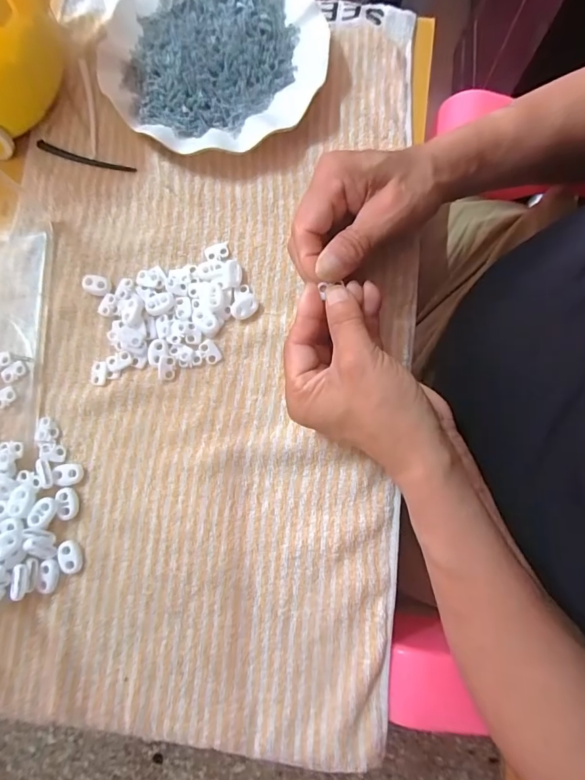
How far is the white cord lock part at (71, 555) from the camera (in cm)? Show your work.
Edge pixels: (70, 540), (70, 574)
True size ≈ 2.4 cm
Size in the image = 574 − 540 = 34 px
Focal length ≈ 420 px
Depth = focal length × true size / size in the image = 420 × 2.4 / 34 = 29.6 cm
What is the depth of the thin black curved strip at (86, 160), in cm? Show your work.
Edge pixels: (36, 143), (133, 173)
True size ≈ 8.5 cm
Size in the image = √((133 − 36)² + (173 − 143)²) = 102 px
Depth = focal length × true size / size in the image = 420 × 8.5 / 102 = 35.0 cm
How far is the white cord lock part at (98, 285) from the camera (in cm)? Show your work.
Edge pixels: (81, 285), (111, 285)
True size ≈ 2.3 cm
Size in the image = 111 − 81 = 30 px
Depth = focal length × true size / size in the image = 420 × 2.3 / 30 = 32.2 cm
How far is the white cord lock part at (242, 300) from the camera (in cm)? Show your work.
Edge pixels: (244, 284), (244, 320)
True size ≈ 2.8 cm
Size in the image = 320 − 284 = 36 px
Depth = focal length × true size / size in the image = 420 × 2.8 / 36 = 32.7 cm
